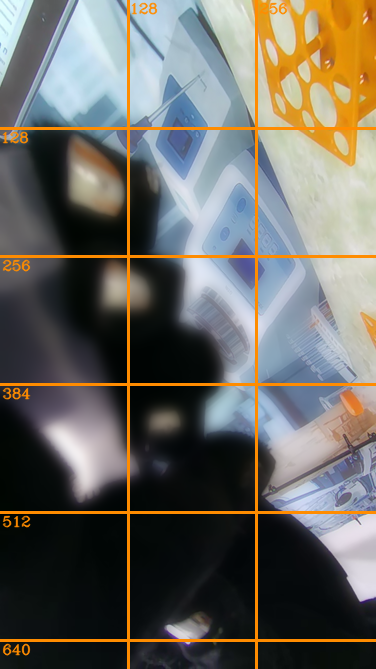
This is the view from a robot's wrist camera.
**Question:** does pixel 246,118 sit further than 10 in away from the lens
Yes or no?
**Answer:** Yes.

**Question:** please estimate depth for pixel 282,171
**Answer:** Roughly 17.4 in from the viewpoint.

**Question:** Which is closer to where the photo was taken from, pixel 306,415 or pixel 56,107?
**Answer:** Pixel 56,107 is in front.

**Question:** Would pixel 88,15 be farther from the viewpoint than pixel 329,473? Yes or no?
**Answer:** No.

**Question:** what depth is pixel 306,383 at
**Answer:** I'd estimate 46.3 in.

